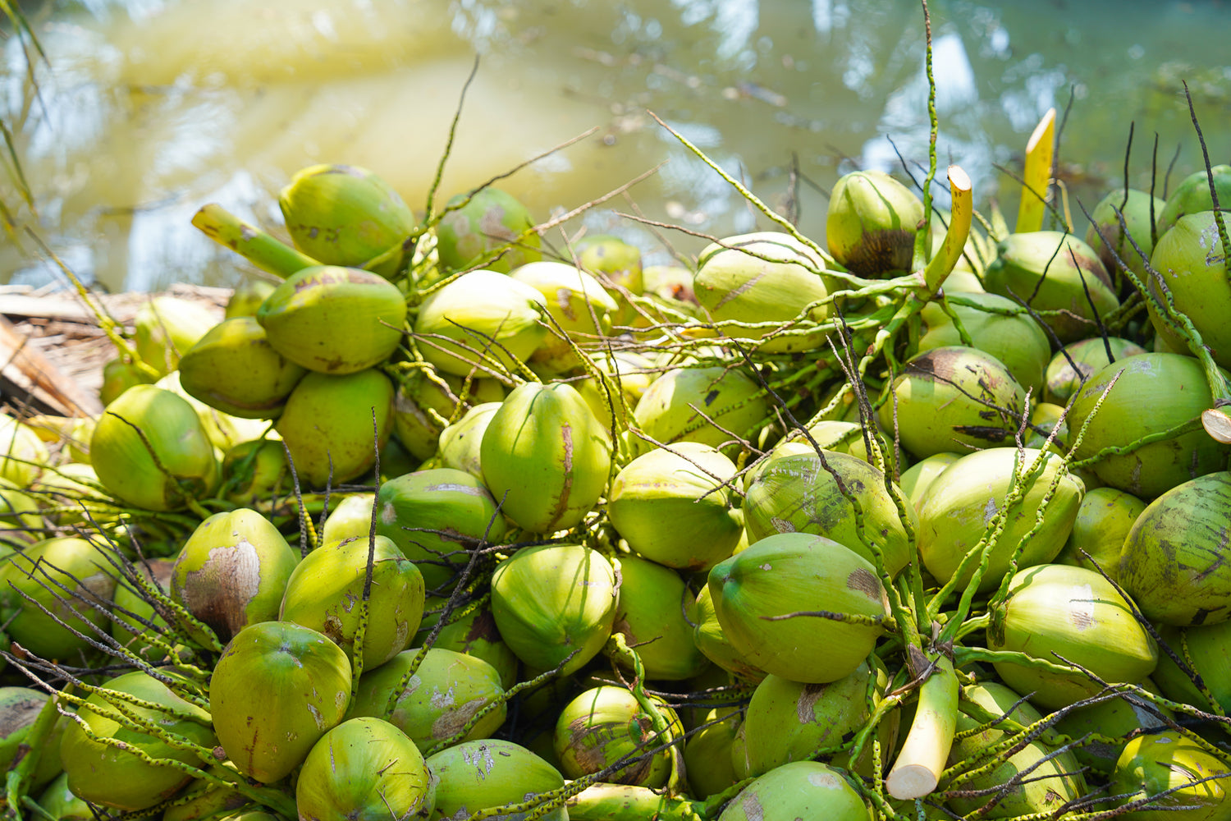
For my lab report, what is the width of the coconut stem at (927,734)?
=> My estimate is 5 centimeters.
For my lab report, what is the width of the green striped coconut at (795,592)?
=> My estimate is 18 centimeters.
